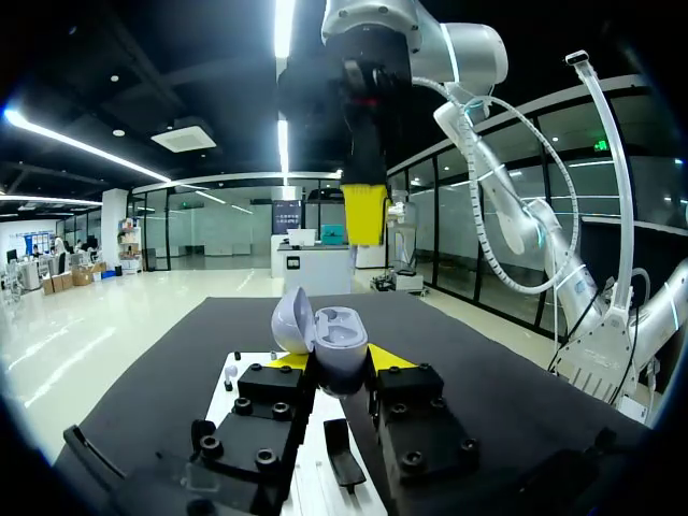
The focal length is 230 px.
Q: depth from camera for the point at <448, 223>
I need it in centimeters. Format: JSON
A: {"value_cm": 322.2}
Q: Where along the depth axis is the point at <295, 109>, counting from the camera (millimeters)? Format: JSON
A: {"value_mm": 148}
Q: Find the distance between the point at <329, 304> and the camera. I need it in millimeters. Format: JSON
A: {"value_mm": 628}
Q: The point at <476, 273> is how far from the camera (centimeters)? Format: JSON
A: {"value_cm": 258.3}
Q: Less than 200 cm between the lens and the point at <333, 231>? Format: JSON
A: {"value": false}
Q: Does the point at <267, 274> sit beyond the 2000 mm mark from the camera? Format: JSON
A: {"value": true}
